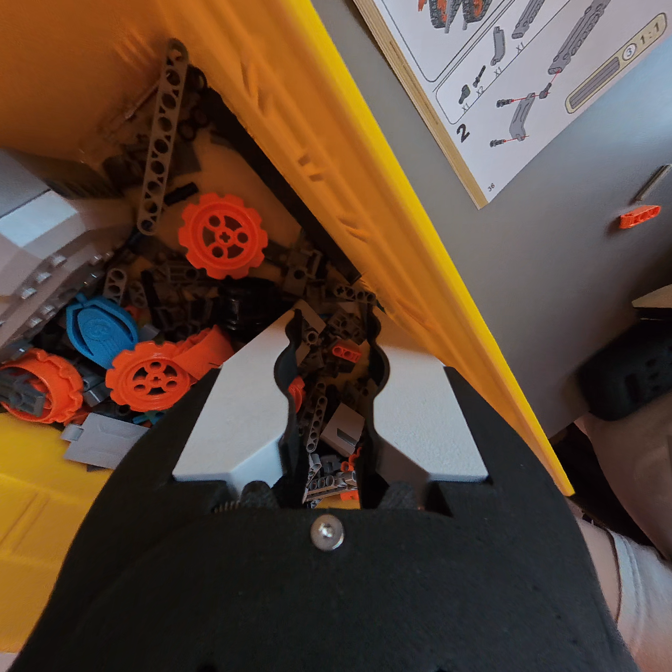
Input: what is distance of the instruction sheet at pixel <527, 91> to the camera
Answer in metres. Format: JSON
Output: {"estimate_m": 0.146}
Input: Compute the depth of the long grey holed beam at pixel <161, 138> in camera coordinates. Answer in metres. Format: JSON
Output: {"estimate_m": 0.113}
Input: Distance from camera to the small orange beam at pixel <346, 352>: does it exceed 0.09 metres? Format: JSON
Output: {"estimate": true}
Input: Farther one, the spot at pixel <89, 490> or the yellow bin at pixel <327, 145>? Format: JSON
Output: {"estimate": "spot at pixel <89, 490>"}
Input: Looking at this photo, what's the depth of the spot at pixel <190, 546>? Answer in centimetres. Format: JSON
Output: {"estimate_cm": 4.8}
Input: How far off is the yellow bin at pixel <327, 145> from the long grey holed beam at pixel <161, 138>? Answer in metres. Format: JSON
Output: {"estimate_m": 0.086}
